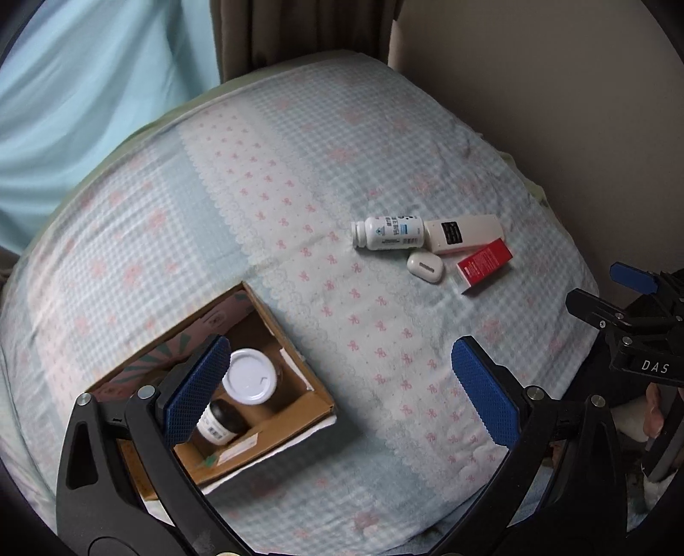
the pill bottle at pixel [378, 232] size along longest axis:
10.4 cm
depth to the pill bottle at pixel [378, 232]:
36.6 cm
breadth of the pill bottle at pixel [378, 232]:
4.8 cm
